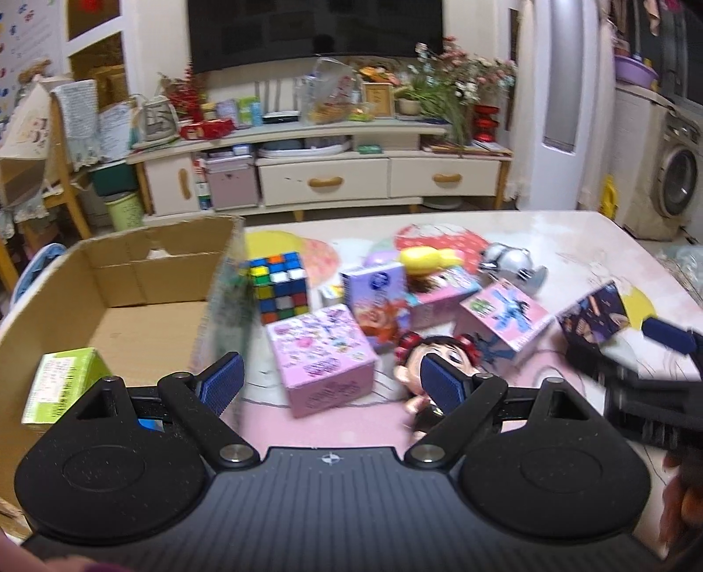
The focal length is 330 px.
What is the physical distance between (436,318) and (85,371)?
12.62 inches

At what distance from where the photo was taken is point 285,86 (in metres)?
1.316

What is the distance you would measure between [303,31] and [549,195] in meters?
1.339

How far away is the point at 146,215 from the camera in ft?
4.397

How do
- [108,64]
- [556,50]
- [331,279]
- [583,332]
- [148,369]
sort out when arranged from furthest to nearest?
[108,64]
[556,50]
[331,279]
[148,369]
[583,332]

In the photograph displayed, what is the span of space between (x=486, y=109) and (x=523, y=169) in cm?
35.9

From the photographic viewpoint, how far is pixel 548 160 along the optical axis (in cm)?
117.2

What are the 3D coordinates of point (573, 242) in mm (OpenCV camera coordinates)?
(389, -59, 427)

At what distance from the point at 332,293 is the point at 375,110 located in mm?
1209

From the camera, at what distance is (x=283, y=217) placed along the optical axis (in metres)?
1.418

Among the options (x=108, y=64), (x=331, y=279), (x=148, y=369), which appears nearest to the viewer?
(x=148, y=369)

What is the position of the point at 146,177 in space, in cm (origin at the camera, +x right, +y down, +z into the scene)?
(-84.9, -45.4, 124.9)

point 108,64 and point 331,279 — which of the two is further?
point 108,64

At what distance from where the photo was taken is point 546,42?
88.4 centimetres

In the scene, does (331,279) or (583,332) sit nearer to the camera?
(583,332)

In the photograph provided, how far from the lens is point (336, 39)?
1.162m

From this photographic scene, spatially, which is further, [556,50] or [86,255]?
[556,50]

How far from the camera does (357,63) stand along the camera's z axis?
1.269m

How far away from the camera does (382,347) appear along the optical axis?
0.959ft

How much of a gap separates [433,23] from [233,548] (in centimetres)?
167.9

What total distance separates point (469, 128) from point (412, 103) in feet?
0.972

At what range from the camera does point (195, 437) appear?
0.065m

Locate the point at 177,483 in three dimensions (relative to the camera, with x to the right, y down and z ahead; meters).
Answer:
(-0.029, 0.038, 0.047)
